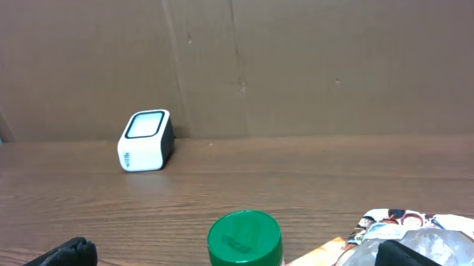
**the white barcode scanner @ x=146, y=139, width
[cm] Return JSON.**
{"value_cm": 10.8}

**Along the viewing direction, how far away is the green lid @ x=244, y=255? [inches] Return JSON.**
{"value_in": 9.1}

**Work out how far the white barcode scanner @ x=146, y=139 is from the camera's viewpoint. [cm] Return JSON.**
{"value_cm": 55.6}

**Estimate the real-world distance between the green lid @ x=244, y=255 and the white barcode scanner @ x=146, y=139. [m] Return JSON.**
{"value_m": 0.390}

